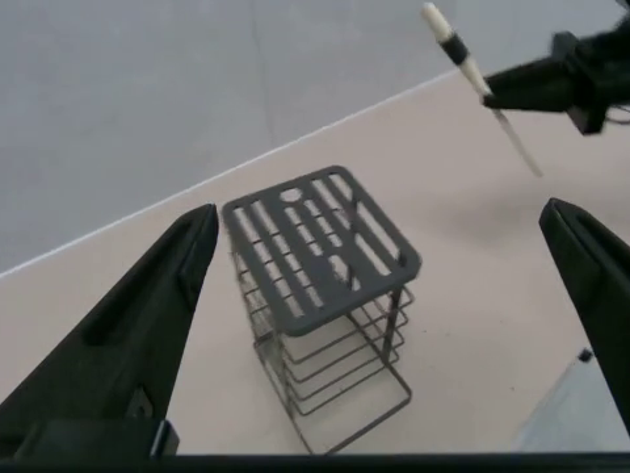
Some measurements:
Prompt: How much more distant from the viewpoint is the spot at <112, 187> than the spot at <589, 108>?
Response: About 31.3 cm

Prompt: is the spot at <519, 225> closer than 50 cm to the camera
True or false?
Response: False

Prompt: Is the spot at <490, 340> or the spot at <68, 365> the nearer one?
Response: The spot at <68, 365>

